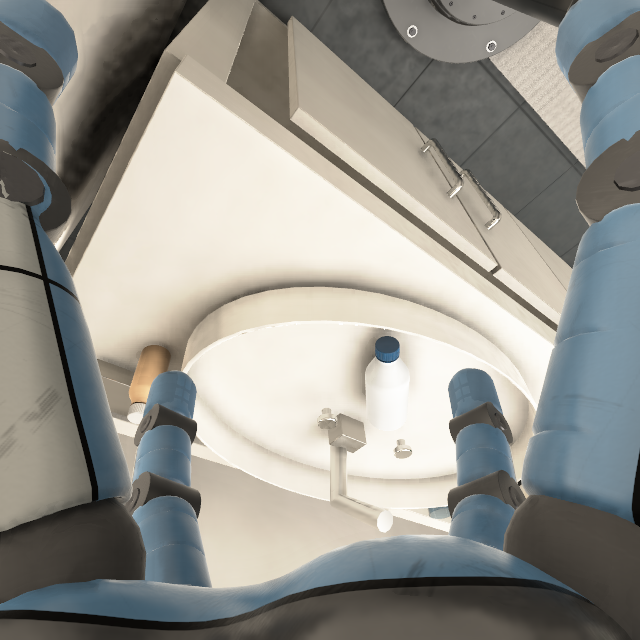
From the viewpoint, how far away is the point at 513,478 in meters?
0.134

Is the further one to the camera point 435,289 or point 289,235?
point 435,289

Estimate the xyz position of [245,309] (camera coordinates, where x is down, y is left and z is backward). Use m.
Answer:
(-0.014, 0.098, -0.569)

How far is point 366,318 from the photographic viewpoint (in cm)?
55.3

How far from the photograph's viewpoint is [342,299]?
57.2cm

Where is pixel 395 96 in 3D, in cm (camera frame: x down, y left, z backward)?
(-63.7, -21.5, -123.6)

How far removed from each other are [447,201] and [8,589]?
847 mm

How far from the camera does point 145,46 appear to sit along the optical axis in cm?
80.0

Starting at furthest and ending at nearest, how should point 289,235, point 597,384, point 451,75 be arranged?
point 451,75 → point 289,235 → point 597,384

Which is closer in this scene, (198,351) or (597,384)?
(597,384)

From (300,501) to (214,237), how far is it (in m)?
0.879

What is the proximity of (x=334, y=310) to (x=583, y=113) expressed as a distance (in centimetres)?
47.8

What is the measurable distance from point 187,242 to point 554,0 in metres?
0.604

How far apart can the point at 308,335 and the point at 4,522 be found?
2.047ft

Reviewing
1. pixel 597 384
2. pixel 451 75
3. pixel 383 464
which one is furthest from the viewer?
pixel 451 75

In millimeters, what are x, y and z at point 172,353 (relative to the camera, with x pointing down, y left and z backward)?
(52, 231, -679)

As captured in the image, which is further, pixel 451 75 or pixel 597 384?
pixel 451 75

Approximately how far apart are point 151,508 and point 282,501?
1.113 m

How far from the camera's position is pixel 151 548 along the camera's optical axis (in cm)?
10.6

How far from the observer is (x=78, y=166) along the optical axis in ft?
2.511

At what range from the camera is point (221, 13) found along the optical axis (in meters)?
0.725

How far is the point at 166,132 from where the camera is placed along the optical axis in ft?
1.486

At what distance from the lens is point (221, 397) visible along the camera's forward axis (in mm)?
744
